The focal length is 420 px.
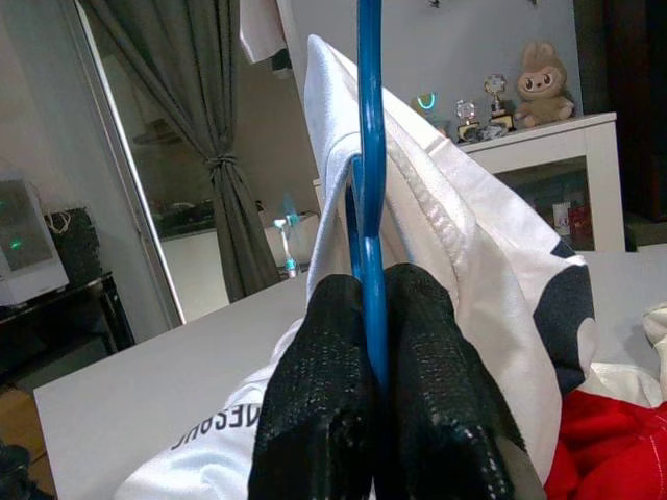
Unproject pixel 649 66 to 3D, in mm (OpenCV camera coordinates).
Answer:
(666, -377, 873)

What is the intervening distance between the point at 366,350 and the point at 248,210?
4.848ft

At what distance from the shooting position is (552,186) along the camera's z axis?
3.240ft

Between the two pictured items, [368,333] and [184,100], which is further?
[184,100]

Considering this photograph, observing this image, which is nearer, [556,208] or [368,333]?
[368,333]

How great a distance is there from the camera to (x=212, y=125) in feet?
4.82

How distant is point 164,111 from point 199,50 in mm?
252

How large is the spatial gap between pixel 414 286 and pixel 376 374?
22 mm

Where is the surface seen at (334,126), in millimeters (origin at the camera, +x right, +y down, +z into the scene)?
(1, -37, 129)

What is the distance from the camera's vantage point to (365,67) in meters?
0.08

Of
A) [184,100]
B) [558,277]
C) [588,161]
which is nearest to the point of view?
[558,277]

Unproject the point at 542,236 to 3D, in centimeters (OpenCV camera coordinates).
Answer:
(10.9, -0.5, 21.7)

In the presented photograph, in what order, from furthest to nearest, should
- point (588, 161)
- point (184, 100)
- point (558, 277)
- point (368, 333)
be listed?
1. point (184, 100)
2. point (588, 161)
3. point (558, 277)
4. point (368, 333)

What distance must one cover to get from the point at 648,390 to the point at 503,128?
33.13 inches

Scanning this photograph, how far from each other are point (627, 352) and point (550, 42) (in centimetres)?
110.0

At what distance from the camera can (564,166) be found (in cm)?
95.0

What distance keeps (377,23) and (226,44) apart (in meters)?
1.49

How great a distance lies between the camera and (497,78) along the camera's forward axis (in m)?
1.20

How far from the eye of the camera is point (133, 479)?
0.810 feet

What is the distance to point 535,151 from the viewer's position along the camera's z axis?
37.58 inches

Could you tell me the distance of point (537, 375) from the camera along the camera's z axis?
0.16 meters

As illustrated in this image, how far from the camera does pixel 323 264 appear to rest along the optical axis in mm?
115
